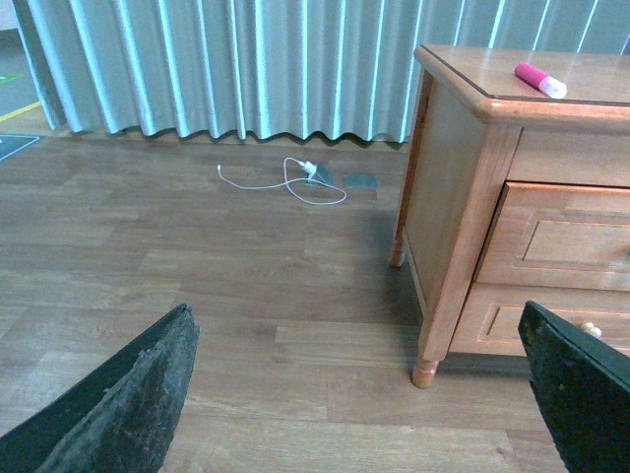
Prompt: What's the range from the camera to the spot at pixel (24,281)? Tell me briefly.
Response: Along the camera's viewing axis, the spot at pixel (24,281) is 90.9 centimeters out.

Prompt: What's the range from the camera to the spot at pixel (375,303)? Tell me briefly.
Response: Along the camera's viewing axis, the spot at pixel (375,303) is 89.2 centimeters out.

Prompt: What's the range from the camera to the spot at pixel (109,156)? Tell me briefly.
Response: Along the camera's viewing axis, the spot at pixel (109,156) is 150.5 centimeters out.

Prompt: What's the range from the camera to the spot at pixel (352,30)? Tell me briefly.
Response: Along the camera's viewing axis, the spot at pixel (352,30) is 145.5 centimeters out.

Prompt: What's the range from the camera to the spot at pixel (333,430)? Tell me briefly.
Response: Along the camera's viewing axis, the spot at pixel (333,430) is 63.3 centimeters out.

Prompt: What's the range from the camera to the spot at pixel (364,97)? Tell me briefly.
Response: Along the camera's viewing axis, the spot at pixel (364,97) is 159.4 centimeters out.

